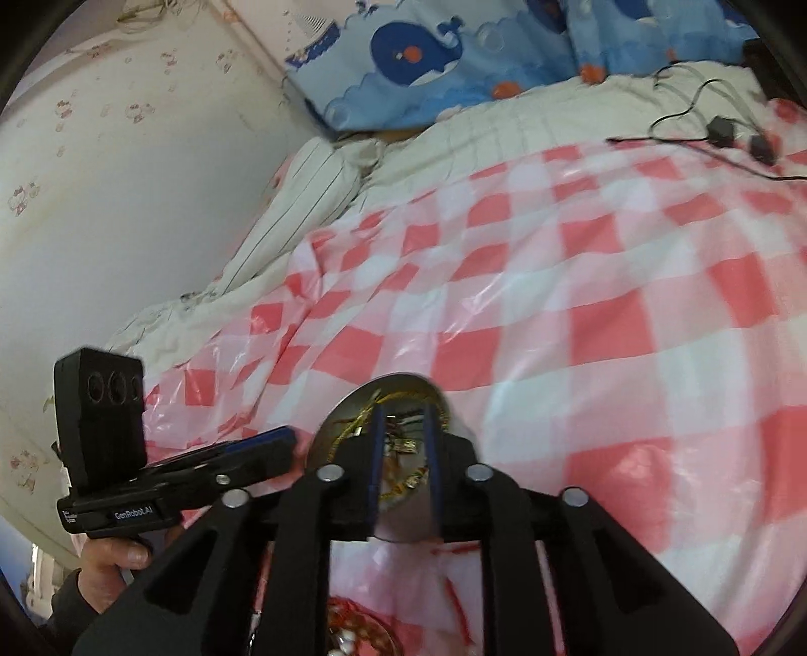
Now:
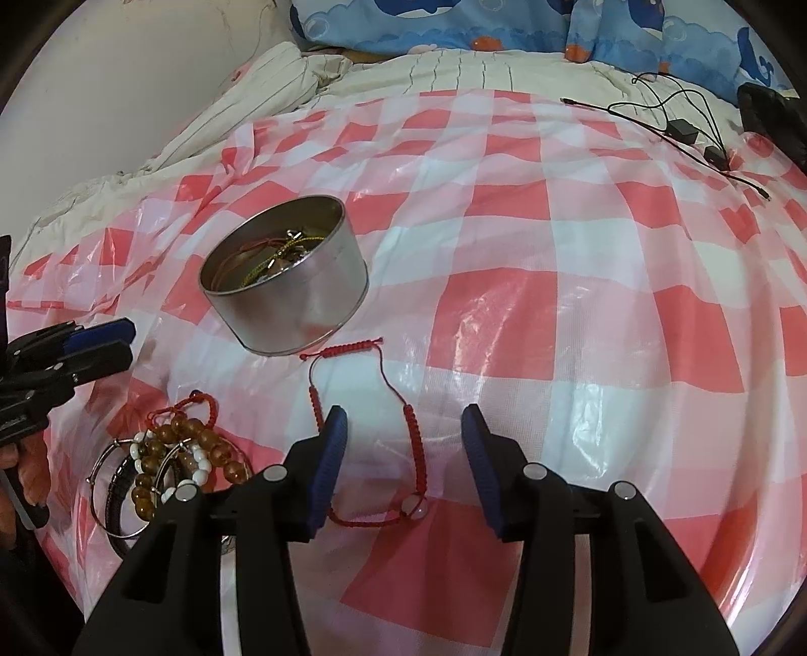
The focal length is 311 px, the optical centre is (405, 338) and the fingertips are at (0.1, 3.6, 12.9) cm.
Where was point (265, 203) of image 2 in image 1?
[352, 362]
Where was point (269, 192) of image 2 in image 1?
[351, 340]
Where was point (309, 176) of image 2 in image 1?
[388, 313]
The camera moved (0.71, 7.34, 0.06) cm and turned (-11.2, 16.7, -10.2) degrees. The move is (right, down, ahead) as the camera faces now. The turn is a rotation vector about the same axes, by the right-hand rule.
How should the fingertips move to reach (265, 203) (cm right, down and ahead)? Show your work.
In image 1: (352, 362)
Lens distortion: too large to triangulate
Estimated depth ≈ 25.0 cm
Right of the camera ≈ -13.1 cm
Down from the camera ≈ -12.6 cm
From the fingertips = (right, down, depth) - fingertips = (-13.1, -12.6, 25.0) - (0.1, 3.6, 12.9) = (-13.2, -16.2, 12.1) cm
Is that point where the fingertips would close? no
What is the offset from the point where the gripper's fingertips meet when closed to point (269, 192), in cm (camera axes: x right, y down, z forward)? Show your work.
In image 1: (351, 340)
Lens distortion: too large to triangulate
Estimated depth ≈ 25.5 cm
Right of the camera ≈ -13.1 cm
Down from the camera ≈ -14.1 cm
From the fingertips = (right, down, depth) - fingertips = (-13.1, -14.1, 25.5) - (0.1, 3.6, 12.9) = (-13.2, -17.7, 12.6) cm
Is that point where the fingertips would close? no
